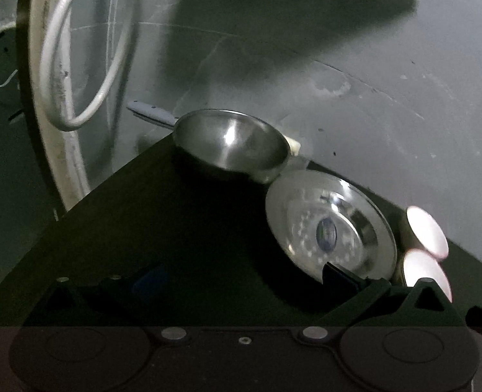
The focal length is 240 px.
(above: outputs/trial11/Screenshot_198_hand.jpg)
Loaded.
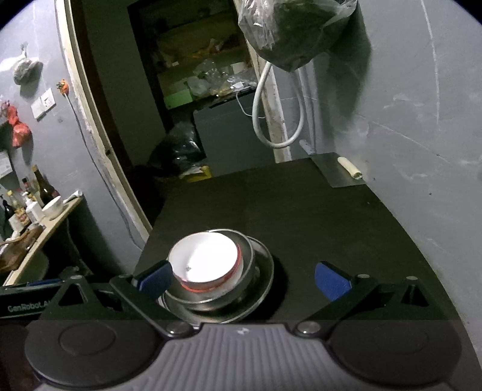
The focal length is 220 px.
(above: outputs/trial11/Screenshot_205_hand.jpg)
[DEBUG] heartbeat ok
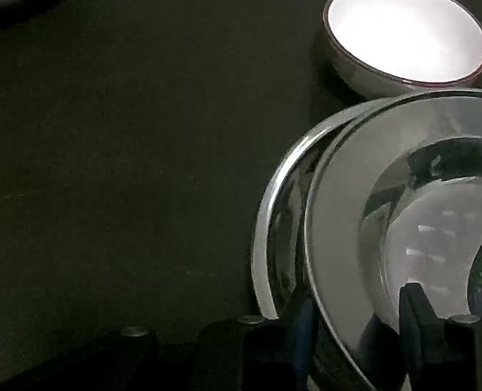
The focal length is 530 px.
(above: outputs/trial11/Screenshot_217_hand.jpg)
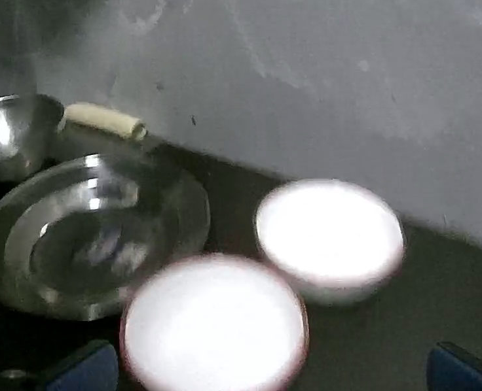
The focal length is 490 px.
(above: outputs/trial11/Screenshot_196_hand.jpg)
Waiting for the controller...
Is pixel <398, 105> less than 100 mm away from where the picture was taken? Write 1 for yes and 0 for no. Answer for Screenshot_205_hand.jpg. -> 0
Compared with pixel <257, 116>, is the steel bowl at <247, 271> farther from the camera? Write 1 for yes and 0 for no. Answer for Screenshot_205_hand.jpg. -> 0
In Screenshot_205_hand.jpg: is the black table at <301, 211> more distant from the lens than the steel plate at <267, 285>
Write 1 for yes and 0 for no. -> 1
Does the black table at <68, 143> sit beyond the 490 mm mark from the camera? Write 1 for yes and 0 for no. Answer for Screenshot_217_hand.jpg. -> 0
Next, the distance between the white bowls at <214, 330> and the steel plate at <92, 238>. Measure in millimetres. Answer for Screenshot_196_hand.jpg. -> Best guess: 137 mm.
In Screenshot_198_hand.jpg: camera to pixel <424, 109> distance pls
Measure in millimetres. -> It's 259 mm away.
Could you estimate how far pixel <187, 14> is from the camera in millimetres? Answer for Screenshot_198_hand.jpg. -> Its depth is about 305 mm.
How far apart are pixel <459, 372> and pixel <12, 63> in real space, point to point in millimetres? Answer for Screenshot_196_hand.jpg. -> About 546 mm.
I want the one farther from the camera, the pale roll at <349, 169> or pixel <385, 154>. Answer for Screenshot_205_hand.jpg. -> The pale roll at <349, 169> lies farther out.
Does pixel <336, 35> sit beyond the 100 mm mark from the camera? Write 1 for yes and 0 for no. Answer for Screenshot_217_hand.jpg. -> 1
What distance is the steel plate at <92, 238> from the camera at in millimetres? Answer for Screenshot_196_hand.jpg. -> Approximately 327 mm.
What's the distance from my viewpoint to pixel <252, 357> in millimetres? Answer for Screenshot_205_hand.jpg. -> It's 44 mm away.
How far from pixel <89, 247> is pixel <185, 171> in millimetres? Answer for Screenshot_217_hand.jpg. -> approx 58 mm
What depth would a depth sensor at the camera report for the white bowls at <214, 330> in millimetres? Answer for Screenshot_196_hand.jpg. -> Maybe 230 mm.
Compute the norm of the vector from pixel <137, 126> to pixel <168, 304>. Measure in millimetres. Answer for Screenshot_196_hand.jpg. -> Around 241 mm.
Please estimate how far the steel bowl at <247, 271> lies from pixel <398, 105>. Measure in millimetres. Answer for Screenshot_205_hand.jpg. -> The distance is about 306 mm.
